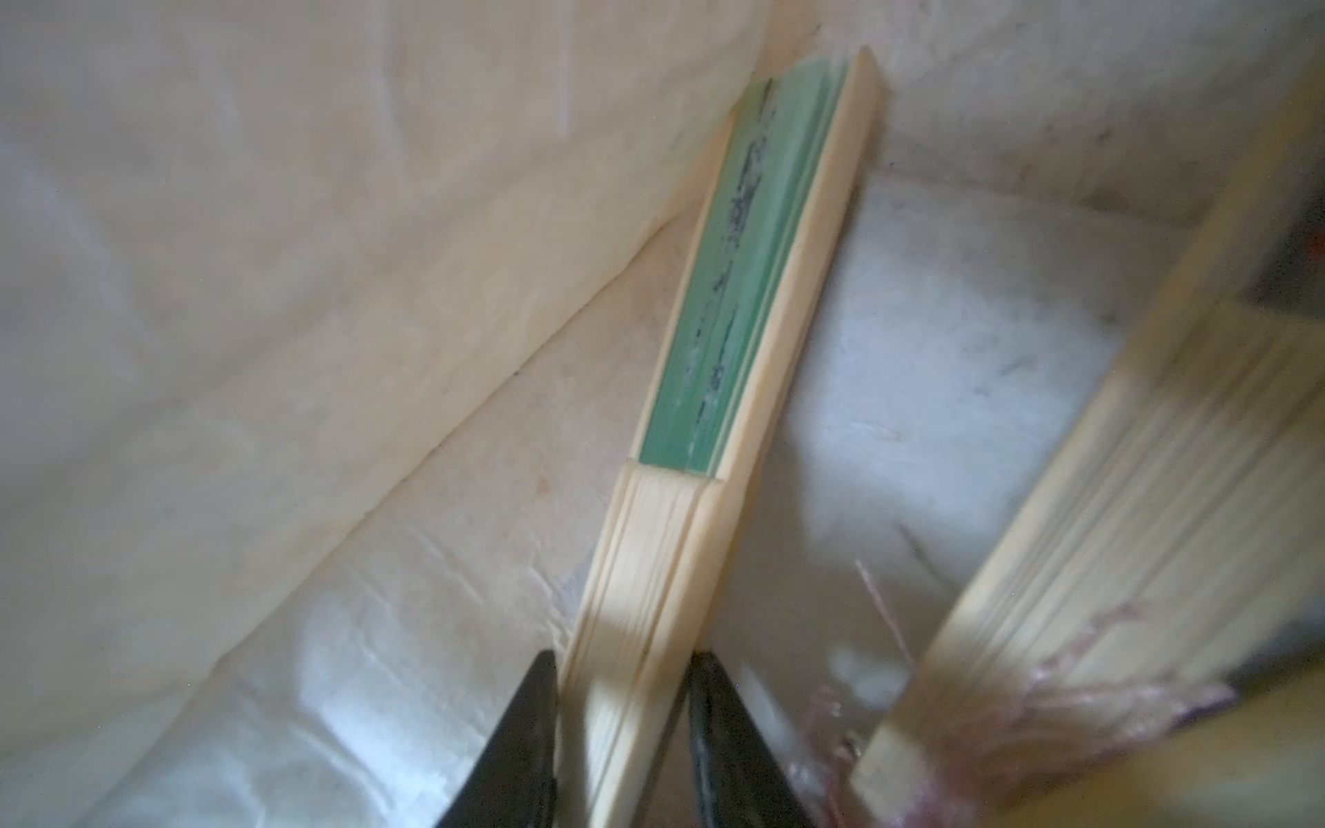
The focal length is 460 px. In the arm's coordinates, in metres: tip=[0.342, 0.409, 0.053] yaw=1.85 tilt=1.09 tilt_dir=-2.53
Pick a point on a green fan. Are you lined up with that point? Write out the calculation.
Green fan: at (723, 299)
Going straight down, the gripper lands at: (641, 678)
Gap right in the image ≈ 0.032 m
Gap up in the image ≈ 0.068 m
Image right, in the arm's axes = (cos(yaw), sin(yaw)) = (cos(1.85), sin(1.85)) = (-0.276, 0.961)
Image up, in the arm's axes = (-sin(yaw), cos(yaw)) = (-0.961, -0.276)
Move = gap right × image right + gap up × image up = 0.032 × (-0.276, 0.961) + 0.068 × (-0.961, -0.276) = (-0.074, 0.012) m
Goal = tip + move = (0.342, 0.409) + (-0.074, 0.012) = (0.268, 0.421) m
Distance to move = √((-0.074)² + 0.012²) = 0.075 m
Lined up (within 0.02 m)? 0.075 ≥ 0.02, so no
